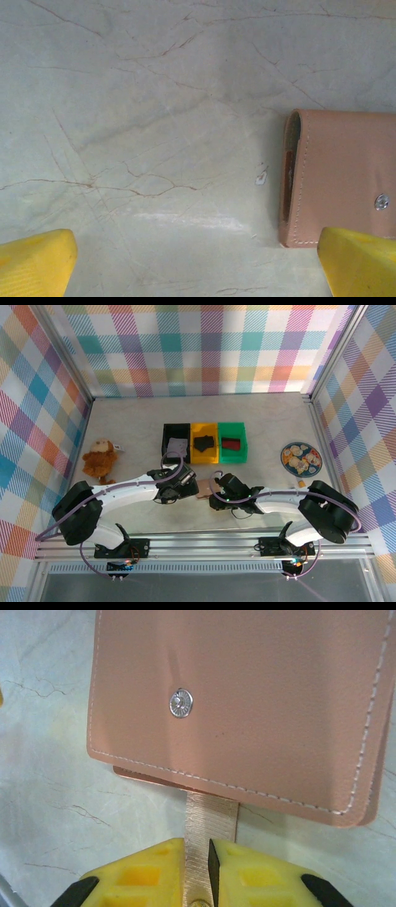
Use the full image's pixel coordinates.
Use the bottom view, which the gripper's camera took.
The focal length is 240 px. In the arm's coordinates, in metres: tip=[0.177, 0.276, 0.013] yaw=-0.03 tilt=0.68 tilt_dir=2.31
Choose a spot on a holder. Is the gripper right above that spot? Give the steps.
Holder: pixel (247, 703)
Where the gripper would land: (204, 847)
Gap right in the image ≈ 0.025 m
Gap up in the image ≈ 0.050 m
Image right, in the arm's axes = (cos(yaw), sin(yaw)) = (cos(-0.03), sin(-0.03)) = (1.000, -0.030)
Image up, in the arm's axes = (-sin(yaw), cos(yaw)) = (0.030, 1.000)
Move = gap right × image right + gap up × image up = 0.025 × (1.000, -0.030) + 0.050 × (0.030, 1.000) = (0.027, 0.049) m
Goal = tip + move = (0.177, 0.276) + (0.027, 0.049) = (0.204, 0.325) m
Length of the move = √(0.027² + 0.049²) = 0.056 m
Lined up (within 0.02 m)? 0.056 ≥ 0.02, so no
